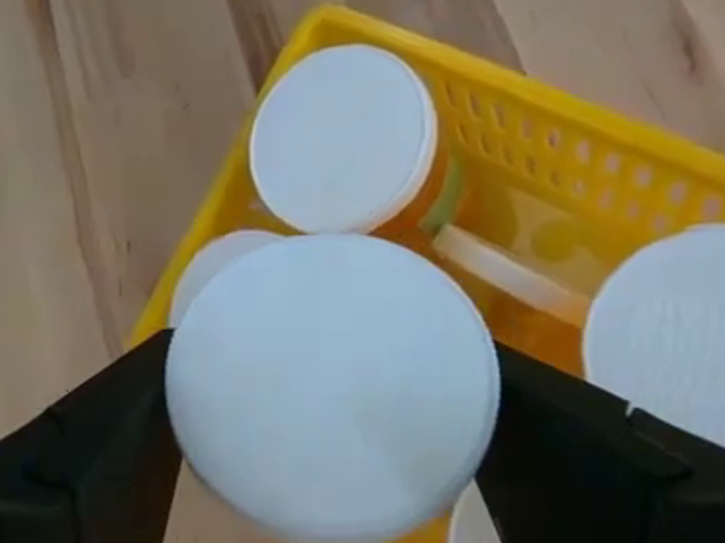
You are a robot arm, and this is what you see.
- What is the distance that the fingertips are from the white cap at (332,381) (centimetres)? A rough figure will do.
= 3
